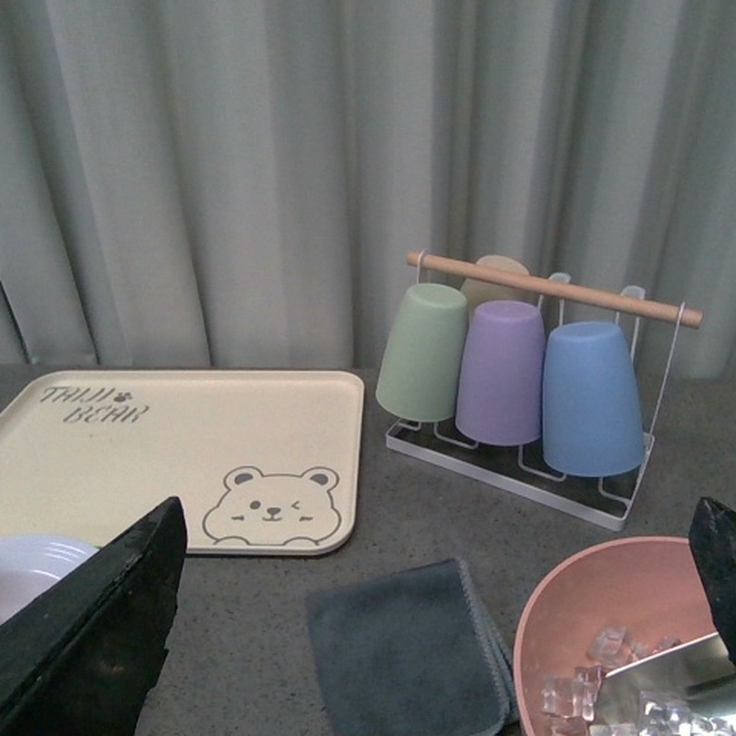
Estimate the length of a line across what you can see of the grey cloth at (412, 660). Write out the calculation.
True size: about 12.0 cm
Edge pixels: (321, 683), (500, 640)
Apparent size = sqrt((500 - 321)^2 + (683 - 640)^2) = 184 px
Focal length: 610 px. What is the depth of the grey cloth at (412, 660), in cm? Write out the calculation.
Depth = focal length * true size / apparent size = 610 * 12.0 / 184 = 39.8 cm
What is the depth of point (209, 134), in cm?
61.0
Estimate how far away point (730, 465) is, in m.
0.581
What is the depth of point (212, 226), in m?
0.662
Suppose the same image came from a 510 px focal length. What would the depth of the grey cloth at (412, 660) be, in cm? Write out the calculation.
Depth = focal length * true size / apparent size = 510 * 12.0 / 184 = 33.3 cm
